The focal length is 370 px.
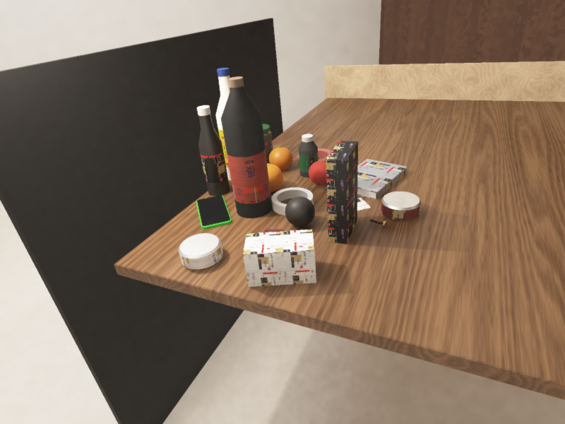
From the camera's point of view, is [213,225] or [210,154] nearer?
[213,225]

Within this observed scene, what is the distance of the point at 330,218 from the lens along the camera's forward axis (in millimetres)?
745

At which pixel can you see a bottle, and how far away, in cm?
(307, 154), 102.0 cm

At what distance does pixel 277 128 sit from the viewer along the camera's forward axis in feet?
6.488

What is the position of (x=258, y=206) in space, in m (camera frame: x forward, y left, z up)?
(0.873, 0.057, 0.012)

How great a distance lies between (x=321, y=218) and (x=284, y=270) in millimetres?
237

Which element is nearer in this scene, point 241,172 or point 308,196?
point 241,172

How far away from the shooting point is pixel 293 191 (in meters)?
0.946

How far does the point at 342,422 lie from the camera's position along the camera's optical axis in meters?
1.376

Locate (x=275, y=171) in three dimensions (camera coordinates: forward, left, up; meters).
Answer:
(0.958, 0.019, 0.104)

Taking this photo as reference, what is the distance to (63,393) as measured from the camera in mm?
1587

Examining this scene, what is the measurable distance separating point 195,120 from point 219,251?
765 mm

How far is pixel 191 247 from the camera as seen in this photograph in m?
0.739

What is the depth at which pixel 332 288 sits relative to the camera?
652 millimetres

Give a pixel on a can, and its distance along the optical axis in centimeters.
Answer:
[400, 206], 80.4 centimeters

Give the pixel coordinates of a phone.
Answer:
[213, 212]

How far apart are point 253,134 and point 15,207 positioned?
0.558 metres

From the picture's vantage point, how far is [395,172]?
991 millimetres

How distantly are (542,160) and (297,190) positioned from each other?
2.234ft

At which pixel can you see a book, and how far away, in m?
[378, 177], 0.970 m
